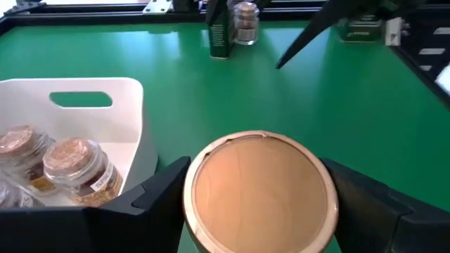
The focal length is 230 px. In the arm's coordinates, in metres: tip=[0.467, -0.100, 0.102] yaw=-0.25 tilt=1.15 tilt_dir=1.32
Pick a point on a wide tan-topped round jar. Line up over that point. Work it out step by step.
Wide tan-topped round jar: pixel (260, 189)
Going straight down, the gripper lands at: (247, 168)
Error right in the picture ≈ 0.003 m
Error up in the picture ≈ -0.019 m
Picture right, in the arm's axes = (cos(yaw), sin(yaw)) = (cos(-0.25), sin(-0.25)) = (0.969, -0.247)
Picture up, in the arm's axes = (-sin(yaw), cos(yaw)) = (0.247, 0.969)
Move = error right · picture right + error up · picture up = 0.003 · (0.969, -0.247) + (-0.019) · (0.247, 0.969) = (-0.002, -0.019) m
New position = tip + move = (0.467, -0.100) + (-0.002, -0.019) = (0.465, -0.119) m
Length of the move = √((-0.002)² + (-0.019)²) = 0.019 m
Lined up already (within 0.02 m)? 0.019 < 0.02, so yes
